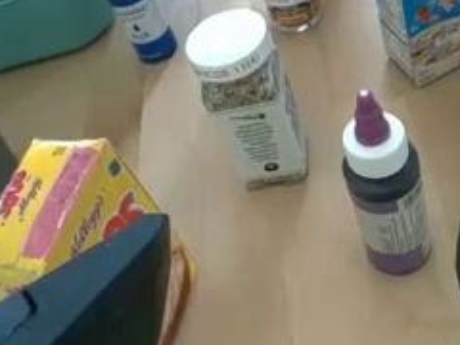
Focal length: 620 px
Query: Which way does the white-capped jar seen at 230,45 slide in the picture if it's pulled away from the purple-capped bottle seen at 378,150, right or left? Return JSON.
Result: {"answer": "left"}
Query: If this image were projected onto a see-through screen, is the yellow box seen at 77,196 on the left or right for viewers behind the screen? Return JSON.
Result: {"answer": "right"}
